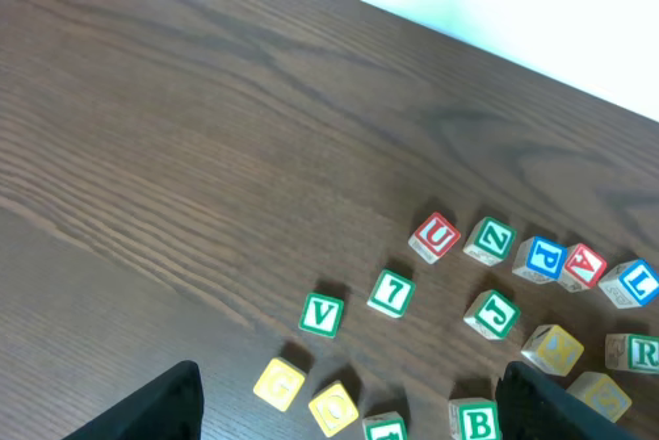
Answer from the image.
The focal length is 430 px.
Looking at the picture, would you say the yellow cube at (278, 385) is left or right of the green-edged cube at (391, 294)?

left

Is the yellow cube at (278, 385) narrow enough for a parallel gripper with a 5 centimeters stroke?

yes

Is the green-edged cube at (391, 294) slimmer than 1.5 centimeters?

no

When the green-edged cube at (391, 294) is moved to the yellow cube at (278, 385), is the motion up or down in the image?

down

